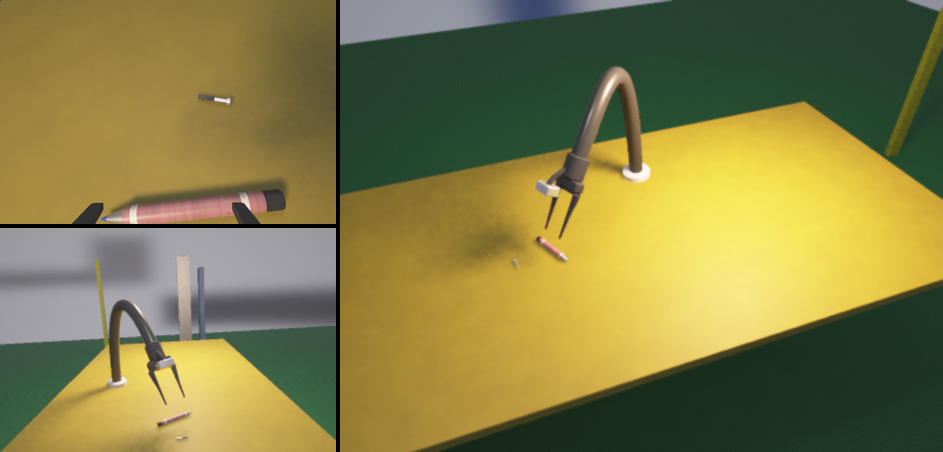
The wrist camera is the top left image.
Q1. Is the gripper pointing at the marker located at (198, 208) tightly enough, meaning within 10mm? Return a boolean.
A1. False

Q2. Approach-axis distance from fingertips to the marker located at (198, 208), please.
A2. About 4.1cm, forward only.

